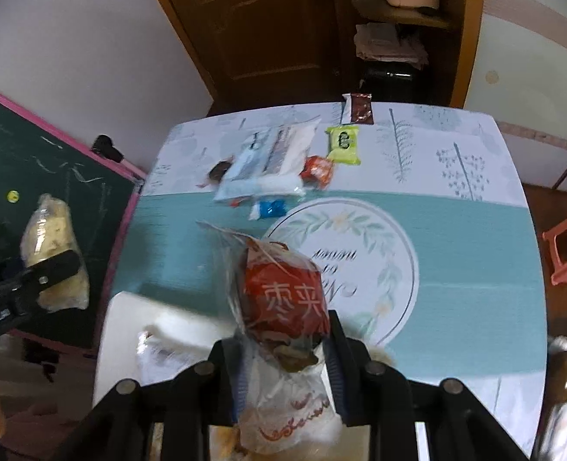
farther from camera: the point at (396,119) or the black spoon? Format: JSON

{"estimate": null}

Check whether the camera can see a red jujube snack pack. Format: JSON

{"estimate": true}

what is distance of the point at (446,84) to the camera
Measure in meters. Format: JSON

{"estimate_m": 0.663}

